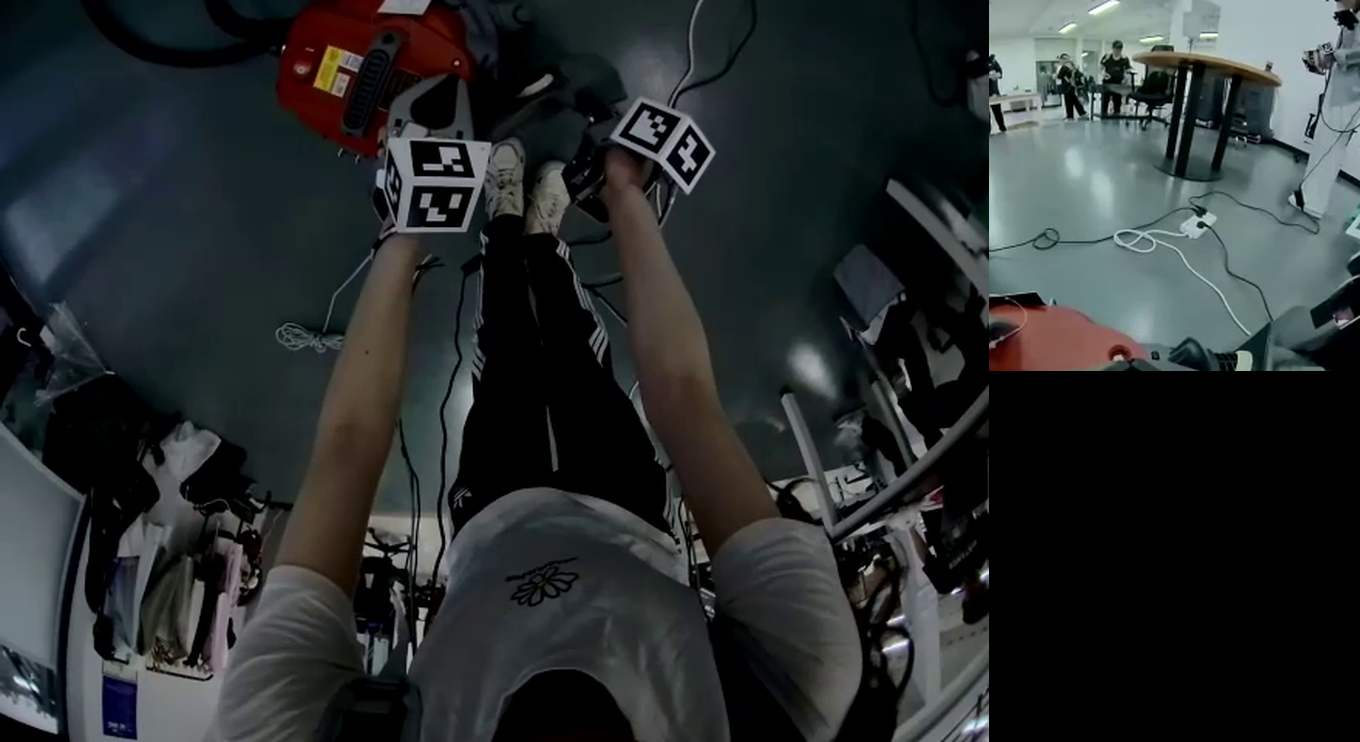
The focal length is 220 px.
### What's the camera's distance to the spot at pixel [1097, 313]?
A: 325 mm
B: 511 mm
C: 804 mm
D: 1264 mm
B: 511 mm

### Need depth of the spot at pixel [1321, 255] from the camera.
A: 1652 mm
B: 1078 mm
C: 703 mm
B: 1078 mm

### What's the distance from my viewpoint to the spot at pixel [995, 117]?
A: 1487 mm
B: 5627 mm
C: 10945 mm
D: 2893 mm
D: 2893 mm

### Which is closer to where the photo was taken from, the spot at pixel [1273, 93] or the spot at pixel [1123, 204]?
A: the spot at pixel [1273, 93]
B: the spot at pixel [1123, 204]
B: the spot at pixel [1123, 204]

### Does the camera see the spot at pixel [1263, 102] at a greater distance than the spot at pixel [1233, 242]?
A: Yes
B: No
A: Yes

